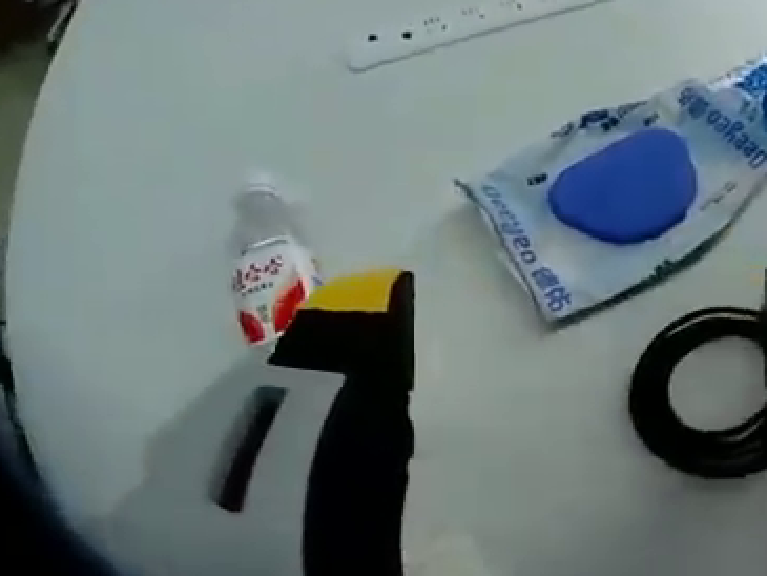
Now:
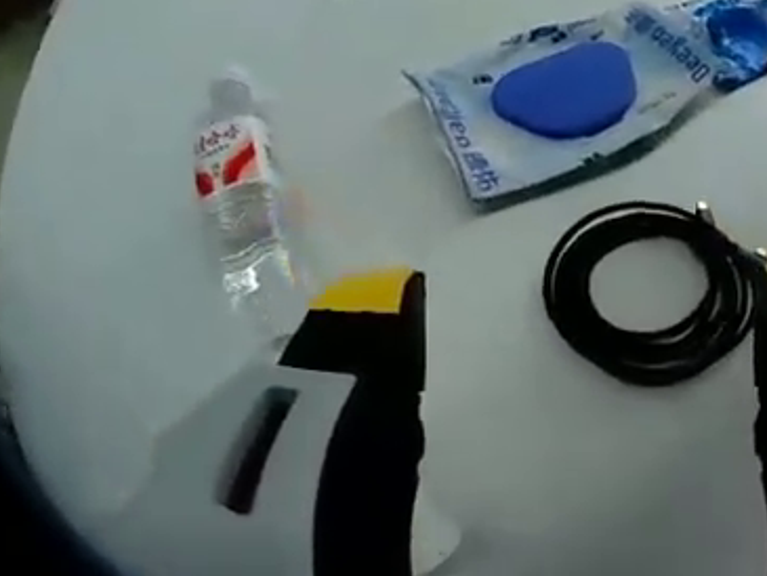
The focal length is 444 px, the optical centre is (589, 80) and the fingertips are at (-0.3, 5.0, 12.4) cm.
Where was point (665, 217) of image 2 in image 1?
[737, 320]
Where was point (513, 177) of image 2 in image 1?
[585, 293]
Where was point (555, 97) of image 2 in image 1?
[617, 197]
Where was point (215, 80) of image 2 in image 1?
[241, 190]
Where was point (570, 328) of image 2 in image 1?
[651, 436]
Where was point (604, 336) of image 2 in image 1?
[682, 440]
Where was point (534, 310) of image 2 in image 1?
[618, 424]
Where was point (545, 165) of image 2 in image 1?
[615, 276]
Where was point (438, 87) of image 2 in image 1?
[493, 194]
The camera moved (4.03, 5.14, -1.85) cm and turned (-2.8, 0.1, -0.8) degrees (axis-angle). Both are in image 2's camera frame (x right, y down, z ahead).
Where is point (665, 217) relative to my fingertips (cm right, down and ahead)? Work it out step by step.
Same point in image 1: (737, 320)
Lens distortion: too large to triangulate
Depth ≈ 25.0 cm
Right of the camera ≈ 4.5 cm
Down from the camera ≈ 8.0 cm
Offset = (right, down, depth) − fingertips = (4.5, 8.0, 25.0) − (-0.3, 5.0, 12.4) = (4.8, 3.0, 12.6) cm
If I closed now, would that point be between the fingertips? no
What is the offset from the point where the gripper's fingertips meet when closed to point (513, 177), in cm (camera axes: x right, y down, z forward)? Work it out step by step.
Same point in image 1: (585, 293)
Lens distortion: too large to triangulate
Depth ≈ 25.4 cm
Right of the camera ≈ -4.4 cm
Down from the camera ≈ 5.7 cm
Offset = (right, down, depth) − fingertips = (-4.4, 5.7, 25.4) − (-0.3, 5.0, 12.4) = (-4.1, 0.7, 13.0) cm
If I closed now, would that point be between the fingertips? no
